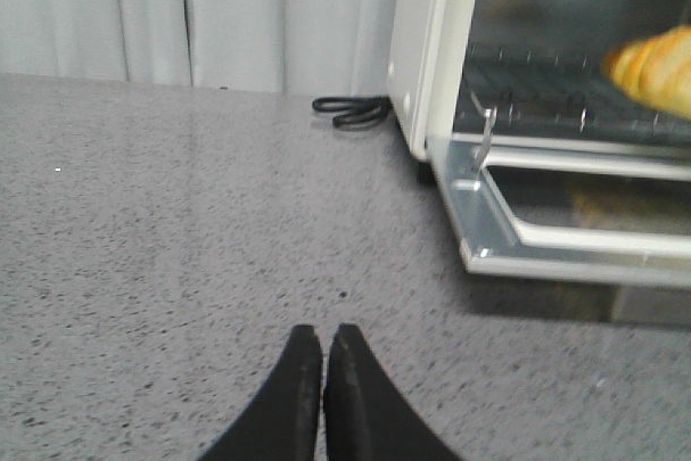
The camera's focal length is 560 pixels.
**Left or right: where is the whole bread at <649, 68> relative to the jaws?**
right

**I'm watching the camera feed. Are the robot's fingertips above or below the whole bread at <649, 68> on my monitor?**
below

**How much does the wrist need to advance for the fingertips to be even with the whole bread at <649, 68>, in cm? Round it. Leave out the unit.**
27

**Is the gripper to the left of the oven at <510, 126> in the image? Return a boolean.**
true

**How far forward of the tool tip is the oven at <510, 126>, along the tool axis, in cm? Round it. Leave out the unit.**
33

